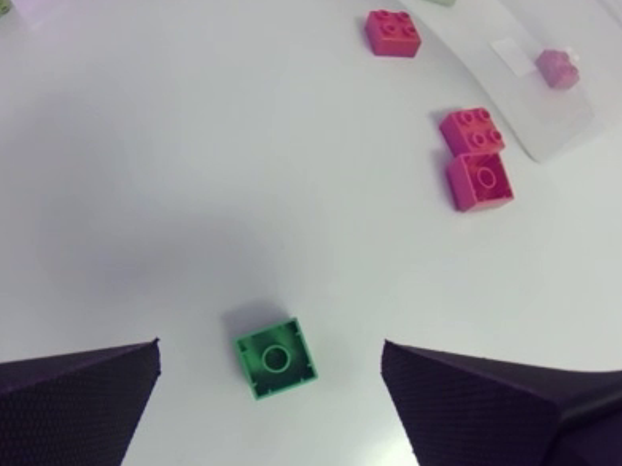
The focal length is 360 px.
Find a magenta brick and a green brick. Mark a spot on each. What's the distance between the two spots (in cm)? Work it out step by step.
Magenta brick: at (390, 29), depth ≈ 20.8 cm
Green brick: at (277, 365), depth ≈ 17.1 cm
Gap across the image ≈ 22.7 cm
Depth gap = 20.8 - 17.1 = 3.7 cm
Straight-line distance = sqrt(gap across the image^2 + depth gap^2) = sqrt(22.7^2 + 3.7^2) = 23.0 cm
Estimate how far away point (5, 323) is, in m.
0.188
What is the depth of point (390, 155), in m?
0.209
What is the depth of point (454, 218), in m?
0.202
